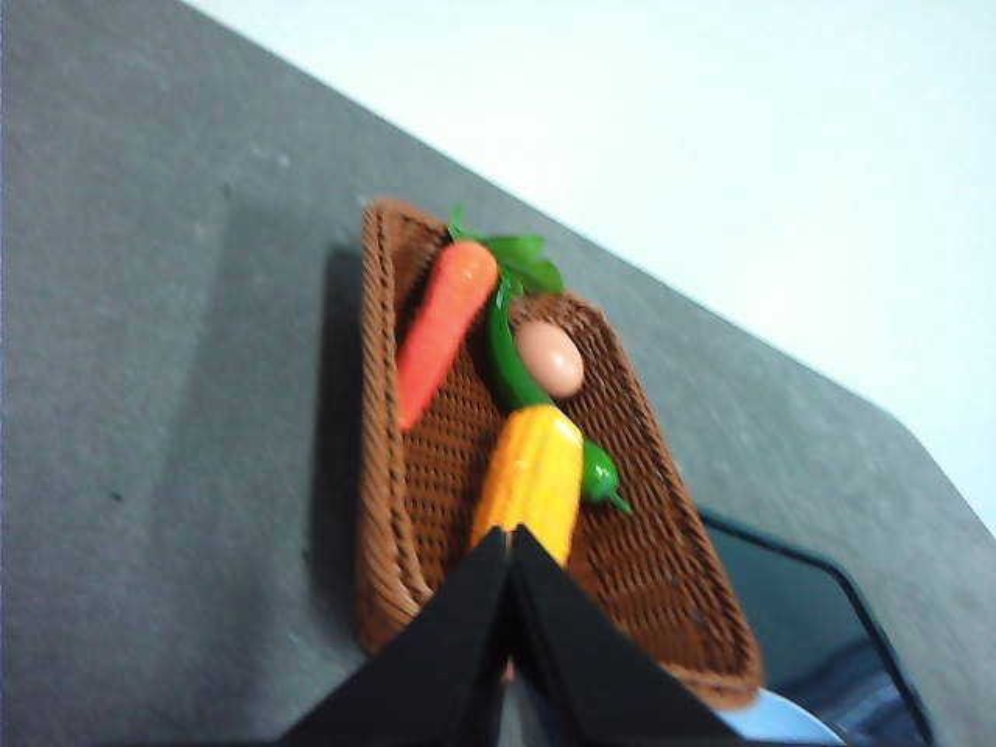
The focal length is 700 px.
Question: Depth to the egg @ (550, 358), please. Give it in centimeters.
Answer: around 45.9 cm

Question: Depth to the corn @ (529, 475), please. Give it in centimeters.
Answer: around 32.9 cm

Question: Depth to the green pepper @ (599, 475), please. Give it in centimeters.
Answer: around 39.2 cm

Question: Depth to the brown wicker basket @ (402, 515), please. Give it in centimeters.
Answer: around 24.9 cm

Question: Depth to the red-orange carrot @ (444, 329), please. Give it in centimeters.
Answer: around 38.4 cm

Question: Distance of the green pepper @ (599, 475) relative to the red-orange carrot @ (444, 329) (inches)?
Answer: around 4.6 in

